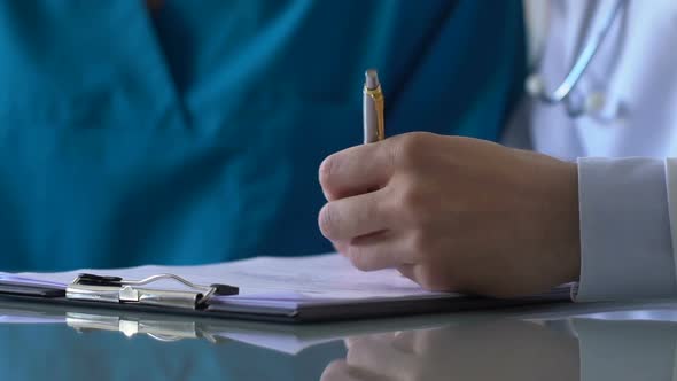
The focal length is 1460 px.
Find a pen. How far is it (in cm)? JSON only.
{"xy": [373, 108], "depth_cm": 77.2}
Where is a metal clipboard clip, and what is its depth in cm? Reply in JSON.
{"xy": [144, 294], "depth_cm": 70.4}
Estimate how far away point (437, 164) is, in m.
0.77
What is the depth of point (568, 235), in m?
0.77
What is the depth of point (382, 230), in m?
0.78
